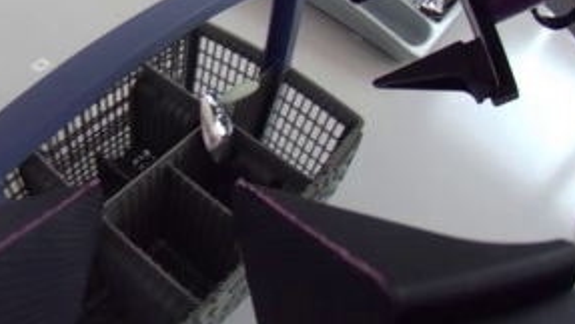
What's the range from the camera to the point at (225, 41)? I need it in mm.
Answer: Somewhere near 316 millimeters.
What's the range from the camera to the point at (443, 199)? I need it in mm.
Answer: Somewhere near 431 millimeters.
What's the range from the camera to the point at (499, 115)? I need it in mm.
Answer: Somewhere near 532 millimeters.
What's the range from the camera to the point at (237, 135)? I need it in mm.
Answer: Somewhere near 285 millimeters.
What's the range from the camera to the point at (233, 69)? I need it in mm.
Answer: Somewhere near 338 millimeters.
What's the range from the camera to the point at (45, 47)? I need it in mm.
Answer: Somewhere near 419 millimeters.
